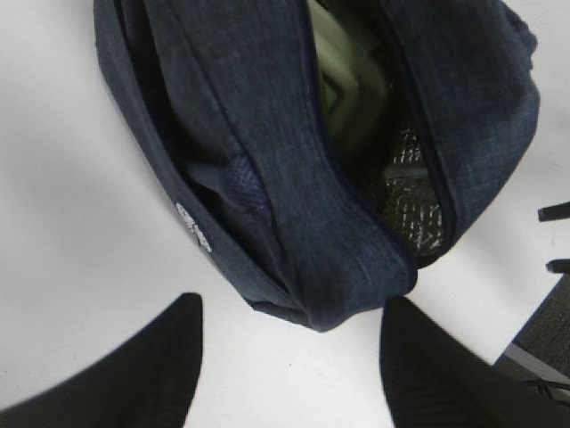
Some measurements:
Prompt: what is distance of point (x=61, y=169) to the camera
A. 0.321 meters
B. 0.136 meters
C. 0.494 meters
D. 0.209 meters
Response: A.

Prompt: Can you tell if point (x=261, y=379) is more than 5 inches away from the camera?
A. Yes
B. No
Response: A.

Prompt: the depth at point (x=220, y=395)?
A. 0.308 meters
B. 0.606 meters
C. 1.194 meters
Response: A.

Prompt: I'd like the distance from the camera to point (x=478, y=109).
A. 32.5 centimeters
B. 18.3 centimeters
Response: B.

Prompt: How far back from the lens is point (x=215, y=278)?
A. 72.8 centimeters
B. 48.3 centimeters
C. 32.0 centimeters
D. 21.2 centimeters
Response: C.

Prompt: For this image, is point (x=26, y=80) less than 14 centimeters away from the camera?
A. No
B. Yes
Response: A.

